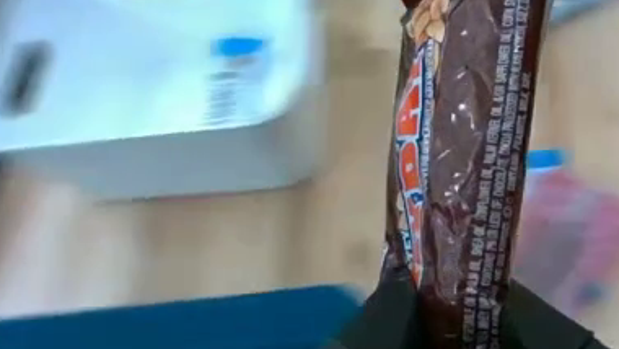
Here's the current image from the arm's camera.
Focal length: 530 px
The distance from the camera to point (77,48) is 41.4 centimeters.
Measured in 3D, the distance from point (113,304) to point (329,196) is 14.9 centimeters.
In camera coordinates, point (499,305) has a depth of 7.8 centimeters.
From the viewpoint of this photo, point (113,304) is 34.6 centimeters away.
